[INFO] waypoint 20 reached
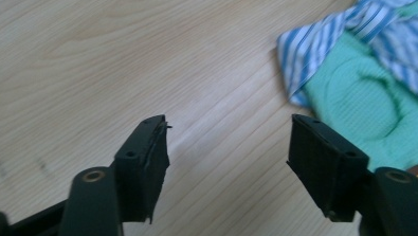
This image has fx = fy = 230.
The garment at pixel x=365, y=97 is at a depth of 15.8 centimetres.
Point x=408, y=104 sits 15.6 centimetres from the camera.
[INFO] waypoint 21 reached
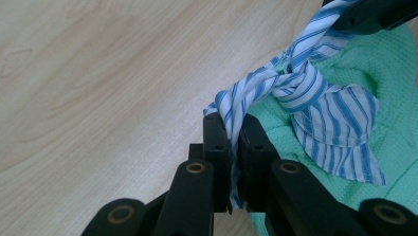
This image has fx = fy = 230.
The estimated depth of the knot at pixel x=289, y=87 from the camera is 10.0 centimetres.
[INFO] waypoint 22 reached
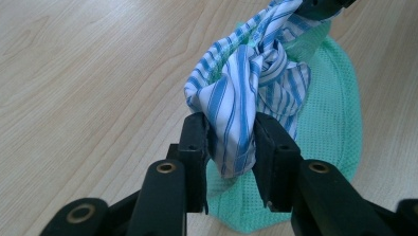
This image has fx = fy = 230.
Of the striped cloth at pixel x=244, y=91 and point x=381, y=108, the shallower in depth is the striped cloth at pixel x=244, y=91.
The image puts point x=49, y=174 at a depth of 18.0 centimetres.
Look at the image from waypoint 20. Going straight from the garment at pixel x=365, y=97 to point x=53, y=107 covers 21.0 centimetres.
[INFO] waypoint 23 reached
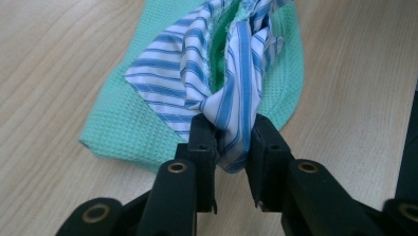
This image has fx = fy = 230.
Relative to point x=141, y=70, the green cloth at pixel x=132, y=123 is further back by 2.5 centimetres.
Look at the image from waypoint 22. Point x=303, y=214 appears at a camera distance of 6.7 centimetres.
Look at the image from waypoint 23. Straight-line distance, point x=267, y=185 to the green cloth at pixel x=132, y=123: 9.2 centimetres.
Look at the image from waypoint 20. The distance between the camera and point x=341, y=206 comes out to 7.5 centimetres.
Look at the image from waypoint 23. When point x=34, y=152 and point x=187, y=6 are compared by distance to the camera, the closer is point x=34, y=152.
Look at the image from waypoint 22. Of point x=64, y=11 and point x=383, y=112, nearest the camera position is point x=383, y=112.
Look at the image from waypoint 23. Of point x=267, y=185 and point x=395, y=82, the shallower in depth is point x=267, y=185.
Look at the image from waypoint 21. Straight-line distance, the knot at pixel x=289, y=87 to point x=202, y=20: 12.1 centimetres.
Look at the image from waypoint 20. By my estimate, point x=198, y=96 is 15.6 centimetres from the camera.
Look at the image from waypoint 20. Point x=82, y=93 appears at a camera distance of 15.3 centimetres.
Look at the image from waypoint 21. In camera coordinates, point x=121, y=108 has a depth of 17.4 centimetres.
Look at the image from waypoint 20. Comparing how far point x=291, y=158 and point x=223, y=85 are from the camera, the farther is point x=223, y=85.
